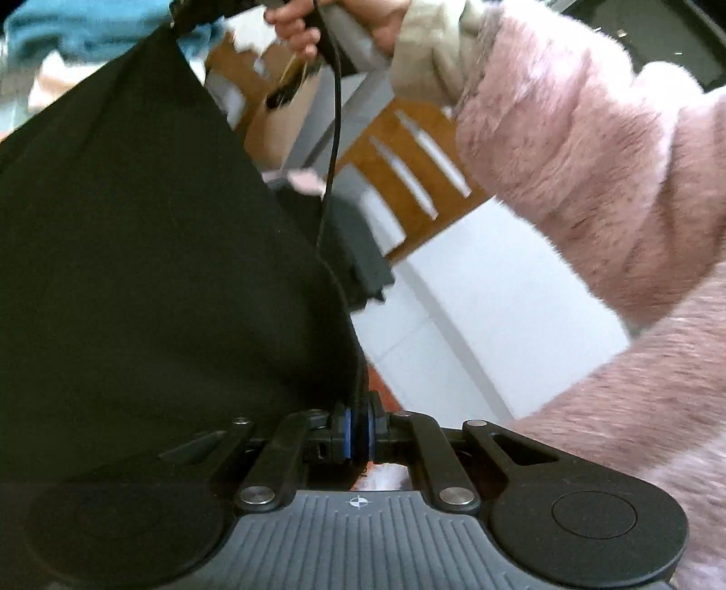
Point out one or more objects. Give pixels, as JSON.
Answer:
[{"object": "black cloth", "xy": [150, 253]}]

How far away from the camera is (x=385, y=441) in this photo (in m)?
0.095

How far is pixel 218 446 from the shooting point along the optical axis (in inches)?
3.10

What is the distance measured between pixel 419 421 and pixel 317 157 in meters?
1.271

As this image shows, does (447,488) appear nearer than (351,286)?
Yes

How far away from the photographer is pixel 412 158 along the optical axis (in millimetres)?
906

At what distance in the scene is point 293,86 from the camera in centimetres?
76.4

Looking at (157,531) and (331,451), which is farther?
(331,451)

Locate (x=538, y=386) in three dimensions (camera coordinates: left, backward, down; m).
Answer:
(-0.948, -1.591, 0.366)

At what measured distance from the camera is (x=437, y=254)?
1.704 metres

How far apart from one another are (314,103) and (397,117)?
1.319 ft

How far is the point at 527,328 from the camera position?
5.070ft

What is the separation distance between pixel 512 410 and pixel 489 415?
13.4 cm

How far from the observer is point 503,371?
1.692 m

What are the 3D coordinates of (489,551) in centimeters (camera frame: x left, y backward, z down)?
(-2.2, -4.5, 4.0)

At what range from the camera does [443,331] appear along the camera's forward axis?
182.7 centimetres

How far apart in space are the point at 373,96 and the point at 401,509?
4.050 ft
